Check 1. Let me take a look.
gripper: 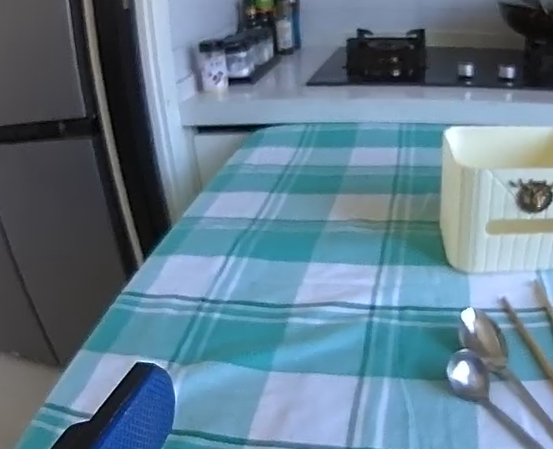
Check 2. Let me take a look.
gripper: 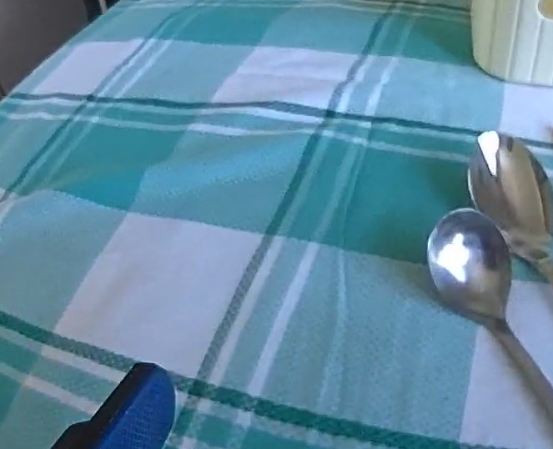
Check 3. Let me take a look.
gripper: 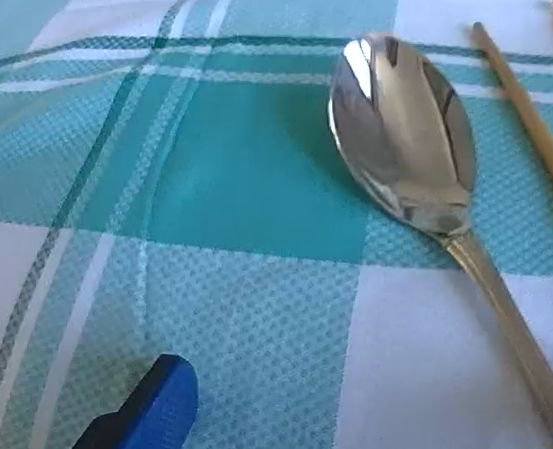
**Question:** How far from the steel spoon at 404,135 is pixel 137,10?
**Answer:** 15.9 centimetres.

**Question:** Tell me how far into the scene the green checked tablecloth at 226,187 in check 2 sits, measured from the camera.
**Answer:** 26.1 centimetres.

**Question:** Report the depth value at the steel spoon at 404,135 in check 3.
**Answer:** 13.6 centimetres.

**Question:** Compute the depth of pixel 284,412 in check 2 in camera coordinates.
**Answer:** 17.7 centimetres.

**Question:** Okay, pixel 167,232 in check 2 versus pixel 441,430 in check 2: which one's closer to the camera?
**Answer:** Pixel 441,430 in check 2.

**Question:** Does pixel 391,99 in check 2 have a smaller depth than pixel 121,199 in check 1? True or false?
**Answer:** True.

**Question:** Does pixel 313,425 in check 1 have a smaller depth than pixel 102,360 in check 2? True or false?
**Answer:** False.

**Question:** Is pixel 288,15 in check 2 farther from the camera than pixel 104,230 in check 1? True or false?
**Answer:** False.

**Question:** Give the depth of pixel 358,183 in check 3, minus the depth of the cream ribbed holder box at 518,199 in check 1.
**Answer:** -31.9 centimetres.

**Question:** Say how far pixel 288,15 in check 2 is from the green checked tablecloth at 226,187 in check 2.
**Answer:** 20.1 centimetres.

